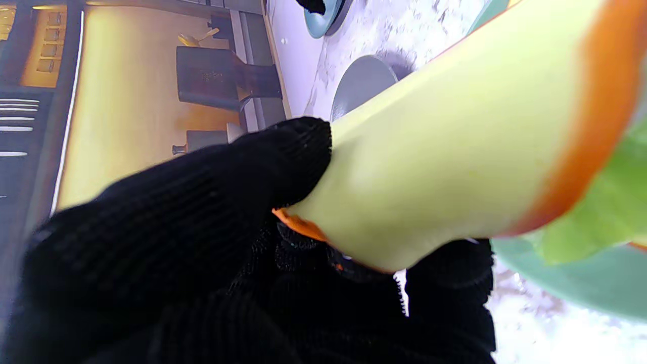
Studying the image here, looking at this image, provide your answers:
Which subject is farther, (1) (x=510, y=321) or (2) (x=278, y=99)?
(2) (x=278, y=99)

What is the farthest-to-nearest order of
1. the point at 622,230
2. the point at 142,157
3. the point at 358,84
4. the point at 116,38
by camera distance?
1. the point at 116,38
2. the point at 142,157
3. the point at 358,84
4. the point at 622,230

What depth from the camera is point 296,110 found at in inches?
26.52

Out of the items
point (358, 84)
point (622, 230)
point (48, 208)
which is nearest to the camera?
point (622, 230)

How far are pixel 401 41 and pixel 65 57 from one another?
0.775 meters

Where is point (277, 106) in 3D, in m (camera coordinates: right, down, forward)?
(-0.096, -0.223, 0.751)

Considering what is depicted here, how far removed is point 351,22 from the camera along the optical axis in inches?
15.24

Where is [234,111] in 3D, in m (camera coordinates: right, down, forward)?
(-0.199, -0.196, 0.702)

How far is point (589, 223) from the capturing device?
0.389ft

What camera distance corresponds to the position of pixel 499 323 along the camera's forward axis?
197 millimetres

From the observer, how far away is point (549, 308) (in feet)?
0.540

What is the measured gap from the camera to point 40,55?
0.624 meters

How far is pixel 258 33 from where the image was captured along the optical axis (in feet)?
2.856

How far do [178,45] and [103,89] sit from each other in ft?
0.749

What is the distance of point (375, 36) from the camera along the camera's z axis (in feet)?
1.095

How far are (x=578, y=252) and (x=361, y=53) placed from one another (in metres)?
0.326

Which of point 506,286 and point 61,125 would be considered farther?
point 61,125

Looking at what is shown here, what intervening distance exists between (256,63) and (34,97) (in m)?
0.515

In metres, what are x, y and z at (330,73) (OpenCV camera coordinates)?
(0.031, -0.195, 0.467)

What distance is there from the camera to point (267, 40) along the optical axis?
86.9cm

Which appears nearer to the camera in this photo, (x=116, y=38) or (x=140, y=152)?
(x=140, y=152)

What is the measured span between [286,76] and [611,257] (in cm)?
73.6

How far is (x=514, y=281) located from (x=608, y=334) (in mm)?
50
